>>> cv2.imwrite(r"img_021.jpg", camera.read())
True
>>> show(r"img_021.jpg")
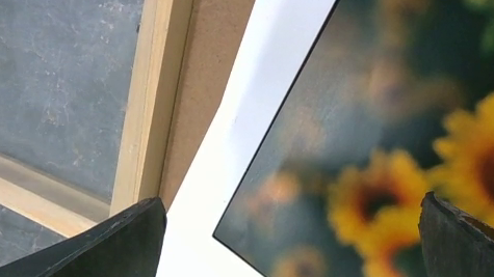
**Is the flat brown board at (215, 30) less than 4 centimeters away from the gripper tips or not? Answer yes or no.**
no

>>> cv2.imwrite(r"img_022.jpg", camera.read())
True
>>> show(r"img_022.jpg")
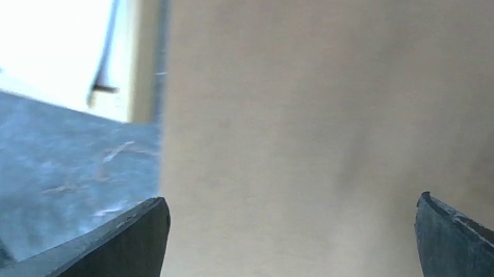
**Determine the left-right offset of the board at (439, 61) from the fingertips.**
The arm's lateral step to align the jaws with the board at (439, 61) is 5.4 centimeters right.

